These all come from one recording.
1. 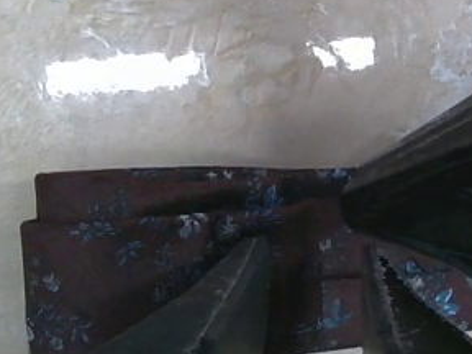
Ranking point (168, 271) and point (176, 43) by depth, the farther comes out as point (176, 43).
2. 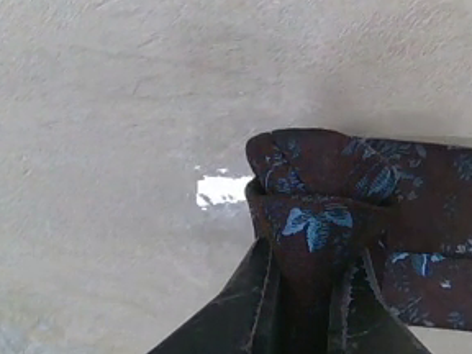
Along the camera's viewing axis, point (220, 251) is 212 mm out.
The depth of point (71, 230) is 226 mm.
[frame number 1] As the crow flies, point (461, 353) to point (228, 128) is 109 mm.
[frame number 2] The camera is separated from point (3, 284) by 239 mm.
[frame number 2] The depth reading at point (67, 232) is 226 mm.
